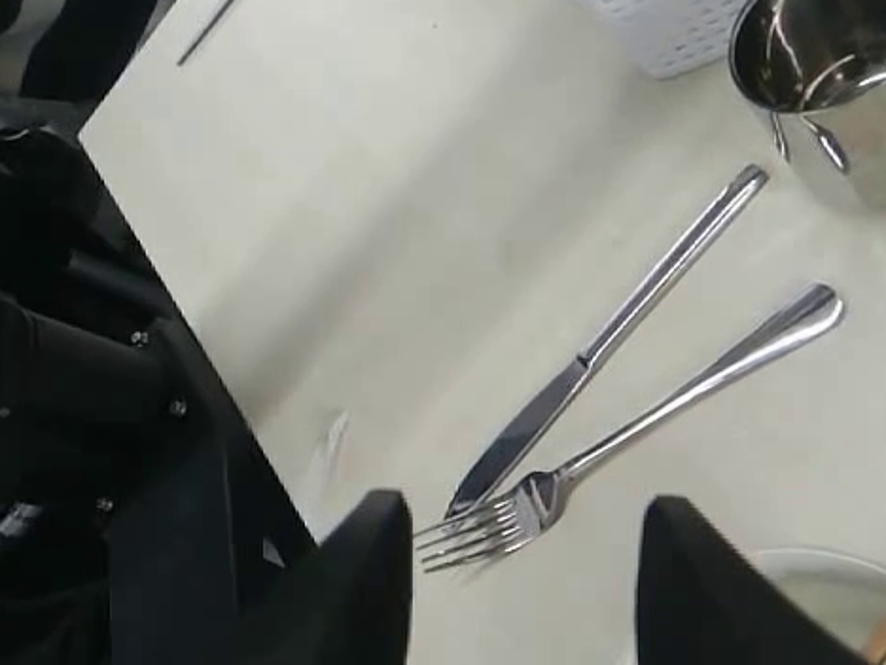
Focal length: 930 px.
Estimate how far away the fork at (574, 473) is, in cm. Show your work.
Real span: about 21.3 cm
Edges: (425, 567), (843, 307)
Span in the image = sqrt((843 - 425)^2 + (567 - 307)^2) = 492 px
Distance = focal length * real span / span in the image = 930 * 21.3 / 492 = 40.3 cm
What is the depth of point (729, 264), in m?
0.393
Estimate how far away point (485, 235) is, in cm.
48.0
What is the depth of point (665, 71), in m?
0.445
